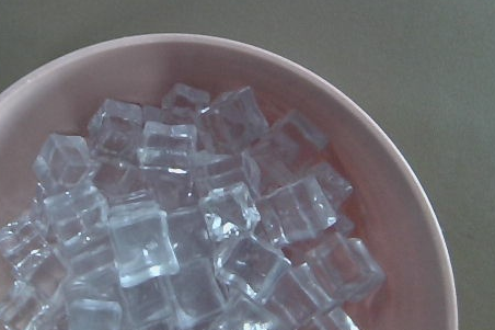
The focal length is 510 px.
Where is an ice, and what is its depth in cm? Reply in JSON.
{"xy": [228, 208], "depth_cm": 22.2}
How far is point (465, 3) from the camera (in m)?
0.280
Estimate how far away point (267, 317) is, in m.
0.216
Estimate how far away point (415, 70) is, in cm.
27.9
